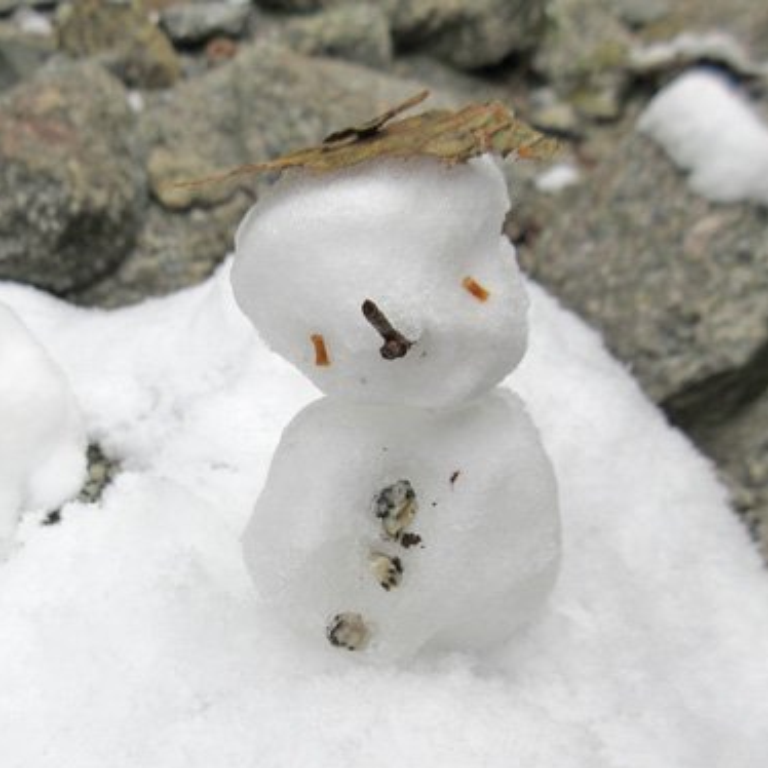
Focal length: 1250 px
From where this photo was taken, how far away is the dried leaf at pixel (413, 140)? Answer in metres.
Approximately 0.315 m.

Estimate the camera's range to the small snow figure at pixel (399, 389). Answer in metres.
Approximately 0.341 m.

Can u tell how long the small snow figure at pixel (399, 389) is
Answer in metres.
Approximately 0.151 m.

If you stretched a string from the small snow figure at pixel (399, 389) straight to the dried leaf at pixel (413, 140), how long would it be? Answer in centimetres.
Approximately 6.6 cm.

